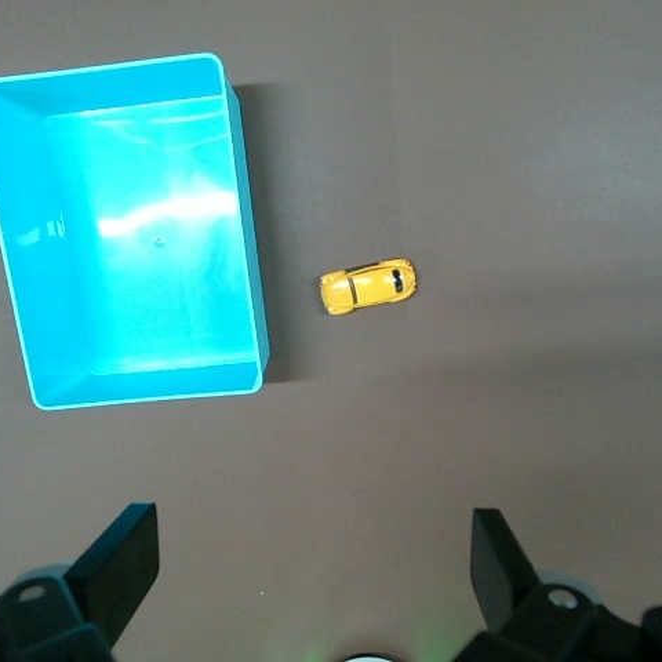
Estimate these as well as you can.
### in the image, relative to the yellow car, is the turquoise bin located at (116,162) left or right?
left

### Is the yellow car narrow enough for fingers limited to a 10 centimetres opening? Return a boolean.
true

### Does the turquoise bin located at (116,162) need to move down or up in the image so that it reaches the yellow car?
down

